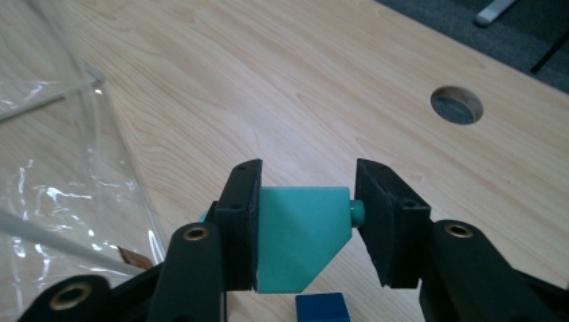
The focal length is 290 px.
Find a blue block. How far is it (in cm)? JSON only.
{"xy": [322, 309], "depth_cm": 18.1}
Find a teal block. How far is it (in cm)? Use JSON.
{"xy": [302, 244], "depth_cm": 9.2}
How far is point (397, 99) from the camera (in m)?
0.291
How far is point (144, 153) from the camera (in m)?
0.265
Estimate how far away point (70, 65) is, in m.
0.324
